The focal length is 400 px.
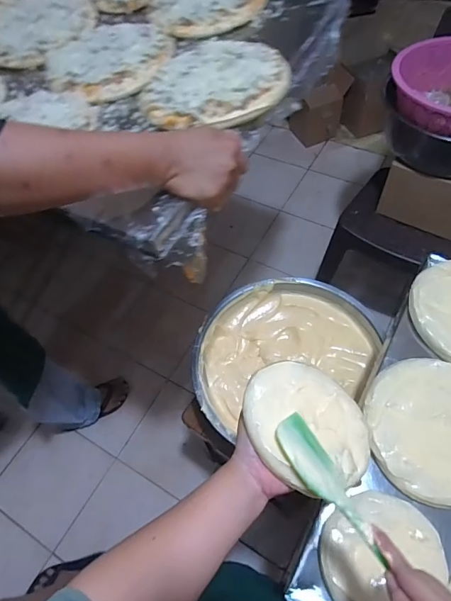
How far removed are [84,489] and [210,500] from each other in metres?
1.060

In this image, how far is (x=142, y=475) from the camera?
1.296 metres

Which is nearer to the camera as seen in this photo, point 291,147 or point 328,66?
point 328,66

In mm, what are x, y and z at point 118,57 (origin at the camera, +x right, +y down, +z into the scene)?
(-164, -371, 609)

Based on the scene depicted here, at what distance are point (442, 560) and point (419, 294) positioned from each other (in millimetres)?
376

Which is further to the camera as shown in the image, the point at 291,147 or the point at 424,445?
the point at 291,147

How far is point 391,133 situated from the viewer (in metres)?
1.033

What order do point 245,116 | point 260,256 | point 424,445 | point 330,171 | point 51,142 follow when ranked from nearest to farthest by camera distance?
point 51,142
point 245,116
point 424,445
point 260,256
point 330,171

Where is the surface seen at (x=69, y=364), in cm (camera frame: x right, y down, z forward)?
(-58.9, 24.3, 151.0)

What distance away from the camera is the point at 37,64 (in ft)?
2.239

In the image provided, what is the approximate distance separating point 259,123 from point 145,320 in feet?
3.975

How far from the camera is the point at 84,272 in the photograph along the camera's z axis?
1733 mm

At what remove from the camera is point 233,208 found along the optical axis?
5.668 ft

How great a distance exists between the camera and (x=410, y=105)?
91.0cm

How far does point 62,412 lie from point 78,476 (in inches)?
11.55

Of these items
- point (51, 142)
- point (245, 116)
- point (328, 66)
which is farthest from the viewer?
point (328, 66)

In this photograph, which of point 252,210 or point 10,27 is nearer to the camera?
point 10,27

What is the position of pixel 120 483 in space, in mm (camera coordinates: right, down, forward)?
(-334, 585, 1275)

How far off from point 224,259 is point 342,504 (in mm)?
1454

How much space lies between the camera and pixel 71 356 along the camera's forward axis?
60.12 inches

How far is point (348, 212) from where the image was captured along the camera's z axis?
3.881 feet

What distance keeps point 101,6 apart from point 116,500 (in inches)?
50.57

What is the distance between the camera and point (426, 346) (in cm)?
64.5
